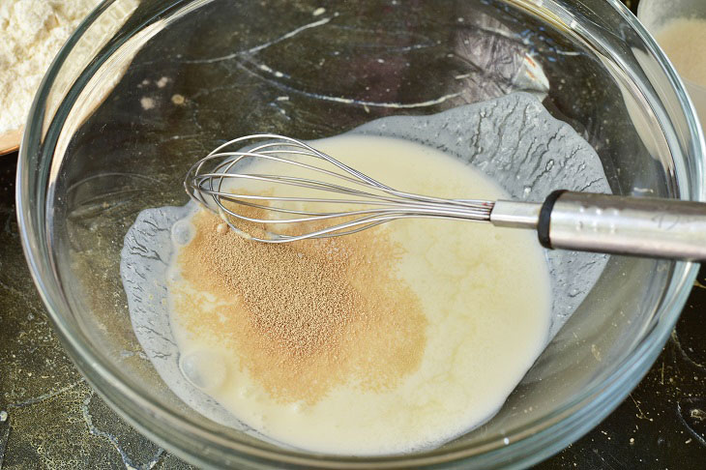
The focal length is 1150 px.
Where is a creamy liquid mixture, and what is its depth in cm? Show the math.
Pixel: (363, 315)
Endpoints: (177, 341), (548, 292)
Size in pixels = sqrt((548 - 177)**2 + (341 - 292)**2) = 374 px
Real size ~ 15.3 cm
Depth = focal length * real size / size in pixels = 1150 * 15.3 / 374 = 47.0 cm
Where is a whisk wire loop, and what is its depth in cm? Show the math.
Pixel: (308, 206)
Endpoints: (187, 174), (488, 218)
Size in pixels = sqrt((488 - 187)**2 + (218 - 174)**2) = 304 px
Real size ~ 13.1 cm
Depth = focal length * real size / size in pixels = 1150 * 13.1 / 304 = 49.6 cm
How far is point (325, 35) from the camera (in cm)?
52.3
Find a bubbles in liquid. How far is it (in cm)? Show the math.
Pixel: (203, 368)
Endpoints: (179, 360), (225, 376)
Size in pixels = sqrt((225 - 179)**2 + (376 - 360)**2) = 49 px
Real size ~ 2.0 cm
Depth = focal length * real size / size in pixels = 1150 * 2.0 / 49 = 46.9 cm
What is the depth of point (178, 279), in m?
0.49
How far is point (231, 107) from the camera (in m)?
0.53
